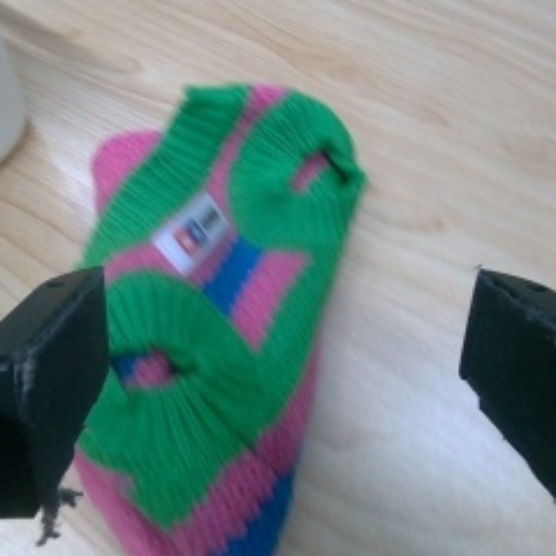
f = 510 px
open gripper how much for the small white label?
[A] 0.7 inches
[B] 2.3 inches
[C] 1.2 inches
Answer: [A]
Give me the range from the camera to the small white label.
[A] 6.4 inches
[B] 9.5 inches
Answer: [A]
